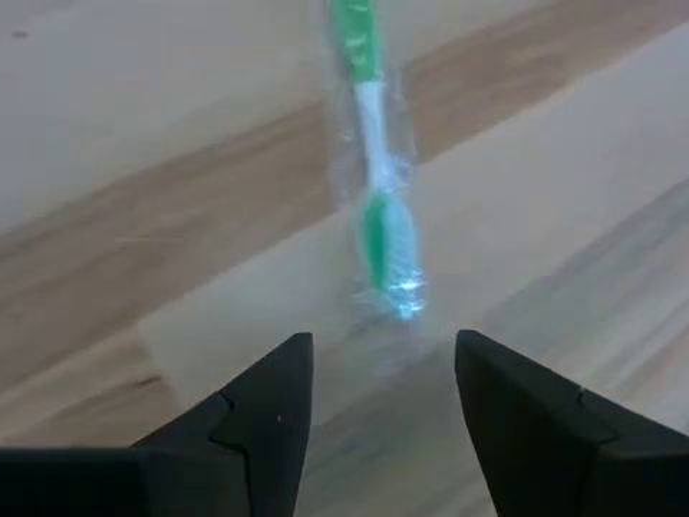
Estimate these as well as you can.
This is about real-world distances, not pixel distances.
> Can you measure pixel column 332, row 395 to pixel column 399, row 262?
1.5 inches.
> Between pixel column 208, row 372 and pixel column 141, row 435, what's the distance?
0.8 inches.
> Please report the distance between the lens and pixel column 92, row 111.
4.9 inches.
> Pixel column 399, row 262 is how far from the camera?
4.9 inches.
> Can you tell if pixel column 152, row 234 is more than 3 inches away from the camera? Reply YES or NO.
YES.
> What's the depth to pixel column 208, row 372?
4.4 inches.
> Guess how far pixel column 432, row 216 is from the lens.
5.1 inches.
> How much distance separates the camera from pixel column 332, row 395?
4.5 inches.
